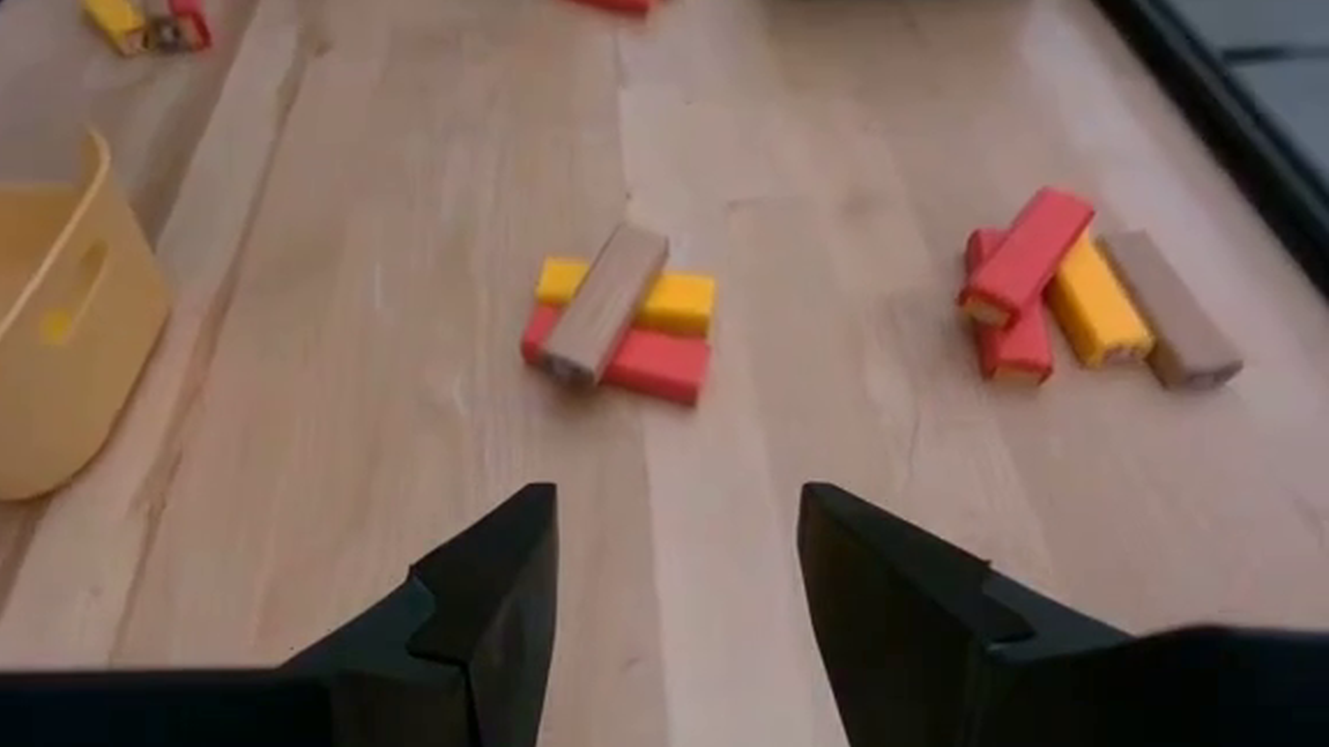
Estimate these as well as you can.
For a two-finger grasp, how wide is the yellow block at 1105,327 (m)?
roughly 0.028 meters

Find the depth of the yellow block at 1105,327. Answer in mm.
roughly 301 millimeters

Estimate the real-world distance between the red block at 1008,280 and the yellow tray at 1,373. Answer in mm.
roughly 365 millimeters

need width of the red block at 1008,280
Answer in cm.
roughly 2.4 centimeters

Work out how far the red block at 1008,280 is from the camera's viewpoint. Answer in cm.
roughly 29.8 centimeters

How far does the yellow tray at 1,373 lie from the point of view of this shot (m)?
roughly 0.238 meters

